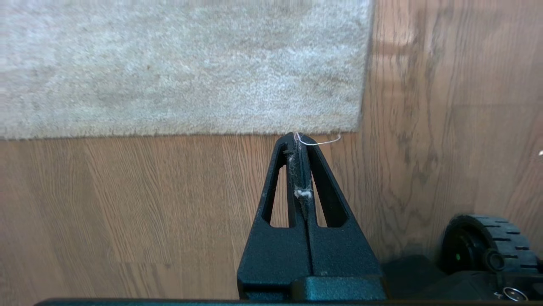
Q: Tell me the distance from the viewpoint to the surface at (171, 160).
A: about 500 millimetres
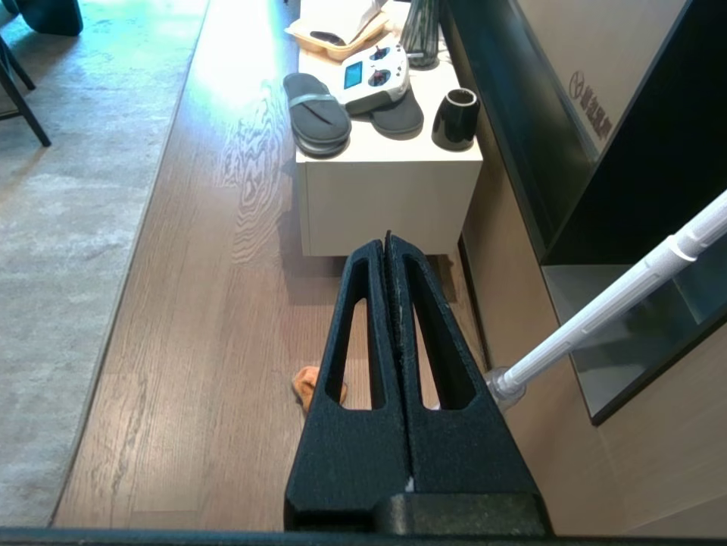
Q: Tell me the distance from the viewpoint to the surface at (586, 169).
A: about 754 millimetres
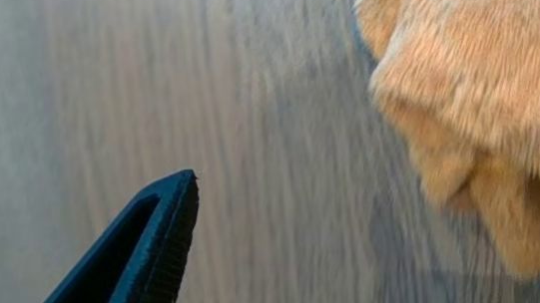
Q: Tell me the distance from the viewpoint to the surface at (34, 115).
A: about 359 millimetres
